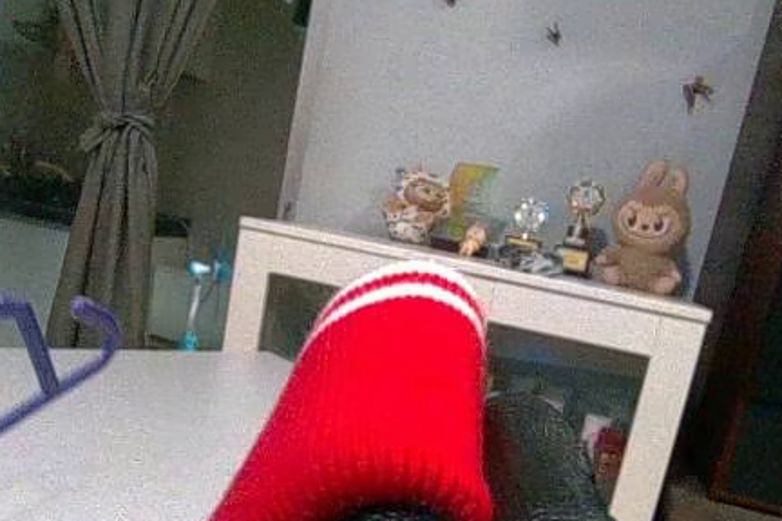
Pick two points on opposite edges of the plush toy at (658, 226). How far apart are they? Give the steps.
True size ~ 12.6 cm
Edge pixels: (612, 217), (687, 232)
Size in the image = sqrt((687 - 612)**2 + (232 - 217)**2) = 76 px
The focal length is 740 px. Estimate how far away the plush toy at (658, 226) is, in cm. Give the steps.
Distance = focal length * true size / size in the image = 740 * 12.6 / 76 = 122.7 cm
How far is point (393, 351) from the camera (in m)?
0.081
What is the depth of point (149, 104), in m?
1.497
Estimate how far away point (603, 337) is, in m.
1.051
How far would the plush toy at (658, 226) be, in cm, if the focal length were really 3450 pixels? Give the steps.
Distance = focal length * true size / size in the image = 3450 * 12.6 / 76 = 572.0 cm
